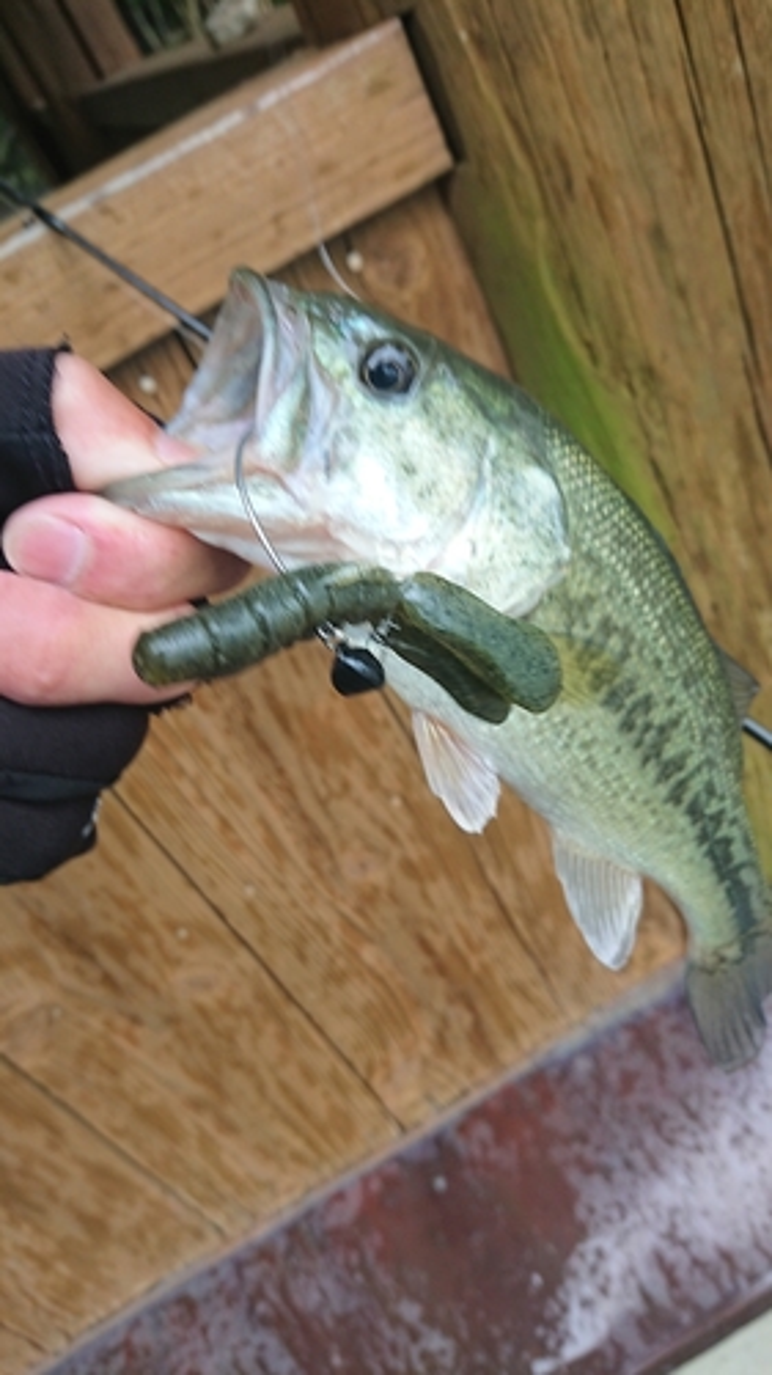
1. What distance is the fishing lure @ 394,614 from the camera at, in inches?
10.3 in
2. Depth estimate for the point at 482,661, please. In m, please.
0.271 m
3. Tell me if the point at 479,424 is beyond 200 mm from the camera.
Yep
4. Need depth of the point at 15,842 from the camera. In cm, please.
32.3 cm
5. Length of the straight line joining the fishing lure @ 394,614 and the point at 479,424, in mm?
93 mm
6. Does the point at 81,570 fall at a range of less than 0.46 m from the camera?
Yep
